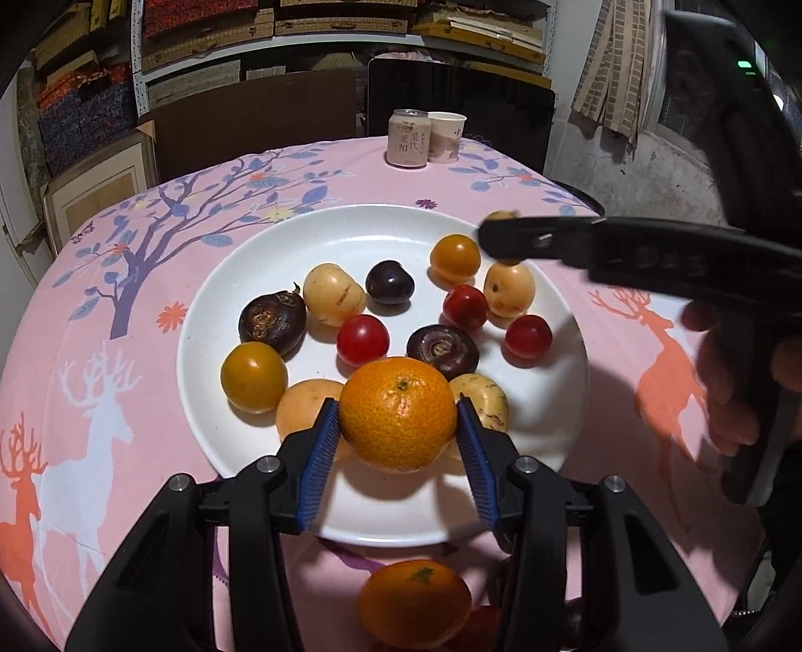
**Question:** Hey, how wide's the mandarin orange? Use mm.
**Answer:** approx. 44 millimeters

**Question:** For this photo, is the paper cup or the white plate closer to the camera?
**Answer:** the white plate

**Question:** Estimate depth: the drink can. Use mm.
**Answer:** approx. 394 millimeters

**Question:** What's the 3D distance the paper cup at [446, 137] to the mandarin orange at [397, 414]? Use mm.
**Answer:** approx. 471 millimeters

